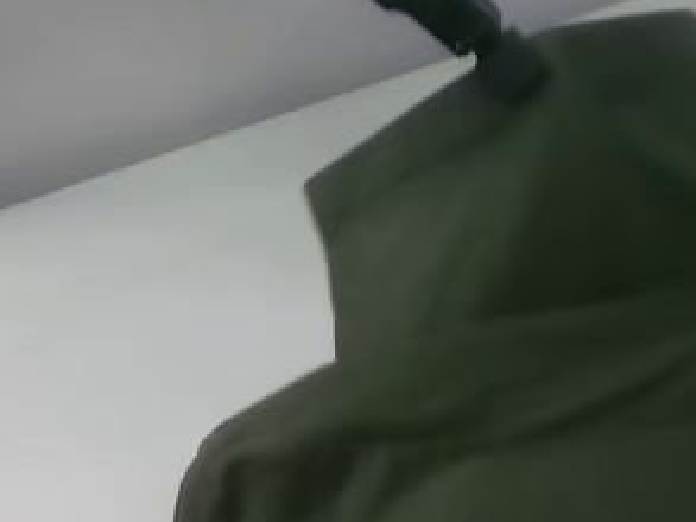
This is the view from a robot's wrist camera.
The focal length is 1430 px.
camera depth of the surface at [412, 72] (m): 0.808
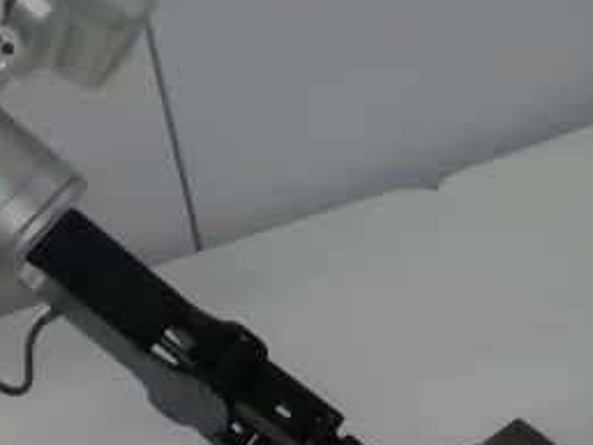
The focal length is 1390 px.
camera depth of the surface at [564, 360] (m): 0.666
